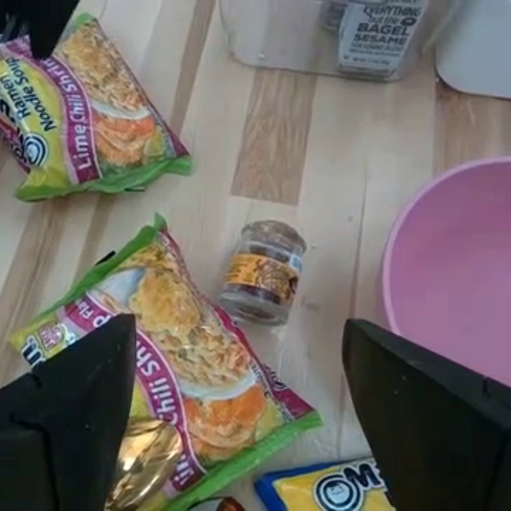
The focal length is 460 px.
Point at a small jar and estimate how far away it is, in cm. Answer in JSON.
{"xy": [261, 271], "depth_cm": 25.2}
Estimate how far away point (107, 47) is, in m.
0.328
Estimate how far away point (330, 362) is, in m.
0.273
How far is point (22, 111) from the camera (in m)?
0.280
